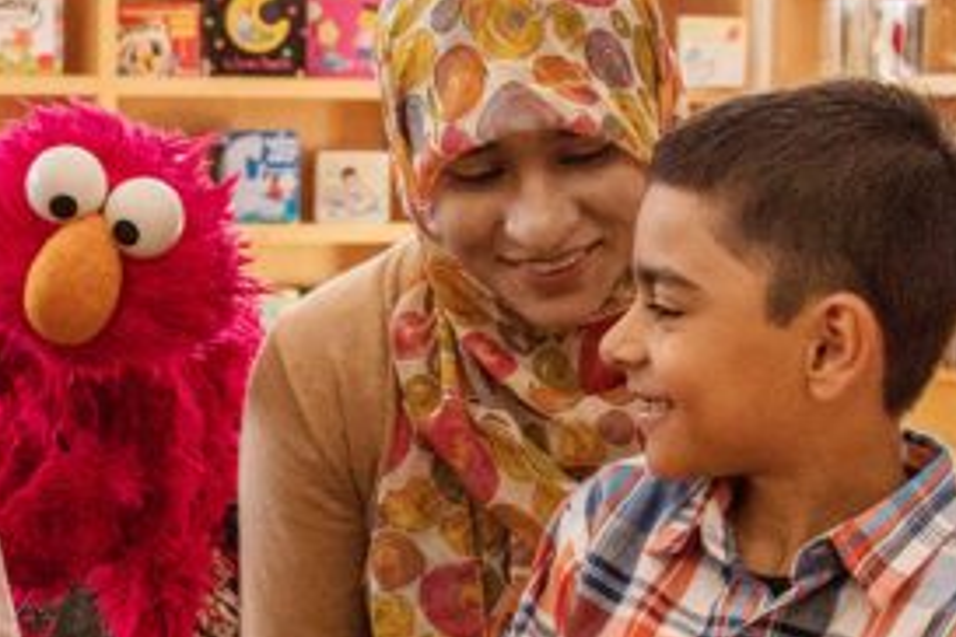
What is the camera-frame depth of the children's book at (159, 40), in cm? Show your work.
Edge pixels: (115, 40), (201, 40)
Actual span parallel to the image plane ≈ 20.8 cm
Span in the image = 201 − 115 = 86 px
Focal length ≈ 2650 px
Depth = focal length × actual span ÷ span in the image = 2650 × 20.8 ÷ 86 = 640.9 cm
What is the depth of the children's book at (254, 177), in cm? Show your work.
Edge pixels: (260, 128), (260, 225)
Actual span parallel to the image plane ≈ 24.2 cm
Span in the image = 225 − 128 = 97 px
Depth = focal length × actual span ÷ span in the image = 2650 × 24.2 ÷ 97 = 661.1 cm
